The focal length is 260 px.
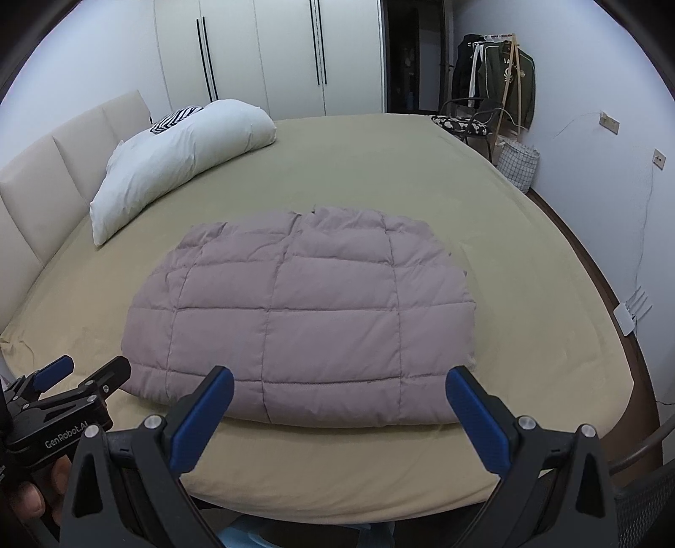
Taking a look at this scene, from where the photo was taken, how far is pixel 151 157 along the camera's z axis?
65.3 centimetres

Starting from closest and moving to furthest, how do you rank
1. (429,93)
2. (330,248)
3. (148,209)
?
1. (330,248)
2. (148,209)
3. (429,93)

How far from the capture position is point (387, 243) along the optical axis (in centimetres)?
34.3

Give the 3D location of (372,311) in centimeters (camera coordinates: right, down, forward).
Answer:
(3.7, 2.0, 27.7)

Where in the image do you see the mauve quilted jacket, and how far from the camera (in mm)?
(304, 321), 271 mm

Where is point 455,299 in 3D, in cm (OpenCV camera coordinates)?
(13.9, 0.8, 28.4)

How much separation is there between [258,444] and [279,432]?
30 mm

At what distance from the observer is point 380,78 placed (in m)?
1.559

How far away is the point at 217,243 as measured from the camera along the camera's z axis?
33.5 cm

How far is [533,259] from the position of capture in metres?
0.407

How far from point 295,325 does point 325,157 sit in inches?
28.41

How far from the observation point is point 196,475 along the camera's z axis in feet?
0.739

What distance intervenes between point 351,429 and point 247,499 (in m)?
0.151

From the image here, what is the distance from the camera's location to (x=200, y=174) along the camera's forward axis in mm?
845

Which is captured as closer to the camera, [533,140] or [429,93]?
[533,140]

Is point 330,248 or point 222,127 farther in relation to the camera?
point 222,127

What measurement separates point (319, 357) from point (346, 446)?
11.0cm

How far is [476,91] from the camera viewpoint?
1496mm
